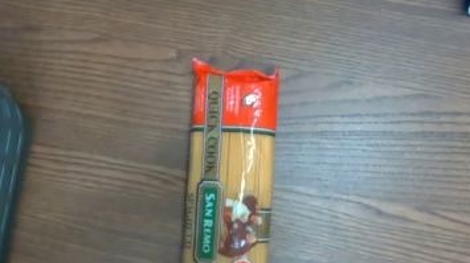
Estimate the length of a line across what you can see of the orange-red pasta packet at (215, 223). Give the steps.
True span ≈ 8.1 cm
Edge pixels: (185, 222), (268, 226)
Span in the image = √((268 - 185)² + (226 - 222)²) = 83 px
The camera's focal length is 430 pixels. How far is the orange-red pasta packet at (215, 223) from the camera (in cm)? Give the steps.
Depth = focal length · true span / span in the image = 430 · 8.1 / 83 = 42.0 cm
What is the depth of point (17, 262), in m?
0.438
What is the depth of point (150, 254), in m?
0.441
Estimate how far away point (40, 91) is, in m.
0.447
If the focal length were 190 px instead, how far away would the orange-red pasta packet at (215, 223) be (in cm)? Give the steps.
Depth = focal length · true span / span in the image = 190 · 8.1 / 83 = 18.5 cm
